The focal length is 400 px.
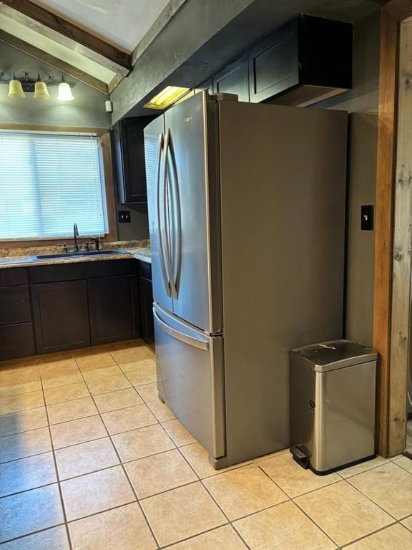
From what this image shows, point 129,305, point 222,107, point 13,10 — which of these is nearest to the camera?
point 222,107

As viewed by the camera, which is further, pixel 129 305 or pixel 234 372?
pixel 129 305

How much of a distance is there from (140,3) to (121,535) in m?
2.94

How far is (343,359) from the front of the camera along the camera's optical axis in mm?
1909

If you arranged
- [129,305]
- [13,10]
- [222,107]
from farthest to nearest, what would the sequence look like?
1. [129,305]
2. [13,10]
3. [222,107]

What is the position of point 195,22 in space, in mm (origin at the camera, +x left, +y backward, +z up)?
(57, -2213, 1390)

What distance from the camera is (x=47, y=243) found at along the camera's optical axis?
4055 mm

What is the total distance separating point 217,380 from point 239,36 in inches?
68.1

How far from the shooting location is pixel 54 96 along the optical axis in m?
3.95

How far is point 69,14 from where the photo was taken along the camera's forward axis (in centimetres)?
298

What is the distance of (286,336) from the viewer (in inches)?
80.5

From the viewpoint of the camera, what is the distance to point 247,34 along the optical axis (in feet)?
6.62

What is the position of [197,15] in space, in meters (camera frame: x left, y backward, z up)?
(0.04, -2.18, 1.41)

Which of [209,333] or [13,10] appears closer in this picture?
[209,333]

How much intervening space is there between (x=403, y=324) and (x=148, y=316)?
7.43 feet

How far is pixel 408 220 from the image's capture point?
190cm

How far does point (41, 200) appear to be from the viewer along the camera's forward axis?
13.2ft

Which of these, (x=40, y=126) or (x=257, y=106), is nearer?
(x=257, y=106)

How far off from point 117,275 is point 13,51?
7.45 ft

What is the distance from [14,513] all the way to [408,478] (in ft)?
5.81

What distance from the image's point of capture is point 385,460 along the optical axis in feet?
6.63

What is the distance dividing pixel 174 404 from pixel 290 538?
1.08 m

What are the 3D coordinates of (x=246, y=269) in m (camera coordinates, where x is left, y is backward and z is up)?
(-0.19, -1.90, 0.03)
